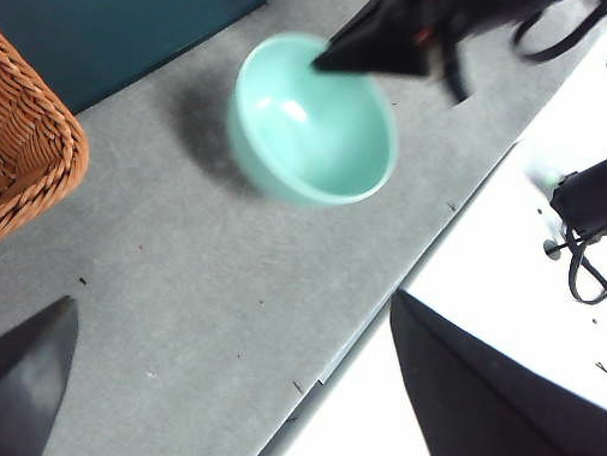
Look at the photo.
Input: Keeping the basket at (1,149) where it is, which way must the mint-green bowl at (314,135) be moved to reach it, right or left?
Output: left
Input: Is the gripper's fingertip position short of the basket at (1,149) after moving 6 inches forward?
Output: Yes
